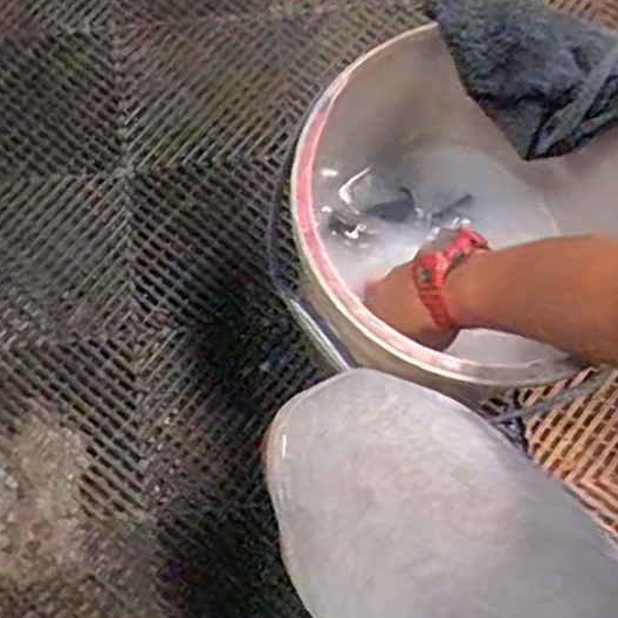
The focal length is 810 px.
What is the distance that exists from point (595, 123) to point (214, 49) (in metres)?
0.52

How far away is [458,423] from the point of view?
0.57 m

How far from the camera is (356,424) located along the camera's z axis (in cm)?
54.2

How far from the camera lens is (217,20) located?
1.04 m

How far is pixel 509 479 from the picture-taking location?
54.0 centimetres

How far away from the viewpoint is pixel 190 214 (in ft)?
3.17

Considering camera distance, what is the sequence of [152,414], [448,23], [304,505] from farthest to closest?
[152,414], [448,23], [304,505]

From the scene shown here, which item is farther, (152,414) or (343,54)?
(343,54)

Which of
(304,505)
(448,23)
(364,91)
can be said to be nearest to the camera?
(304,505)

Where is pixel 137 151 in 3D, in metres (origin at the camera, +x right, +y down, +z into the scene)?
(-0.210, -0.192, 0.985)

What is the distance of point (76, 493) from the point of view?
84.4 centimetres

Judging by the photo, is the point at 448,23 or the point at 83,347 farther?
the point at 83,347

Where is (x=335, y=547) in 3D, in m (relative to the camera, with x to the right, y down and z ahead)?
(0.016, 0.154, 0.525)

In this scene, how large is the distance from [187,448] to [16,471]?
0.18 m

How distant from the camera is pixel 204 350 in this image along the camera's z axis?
0.91 metres

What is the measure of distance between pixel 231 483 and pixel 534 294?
0.41m

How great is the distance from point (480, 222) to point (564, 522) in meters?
0.40

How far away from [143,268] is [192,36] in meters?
0.31

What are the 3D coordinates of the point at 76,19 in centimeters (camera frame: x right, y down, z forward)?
(-29.6, -36.8, 102.0)

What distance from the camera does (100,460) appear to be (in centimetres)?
86.1

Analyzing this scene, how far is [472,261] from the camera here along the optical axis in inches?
25.23

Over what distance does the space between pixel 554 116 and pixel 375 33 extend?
405 mm

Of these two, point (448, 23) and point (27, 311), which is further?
point (27, 311)
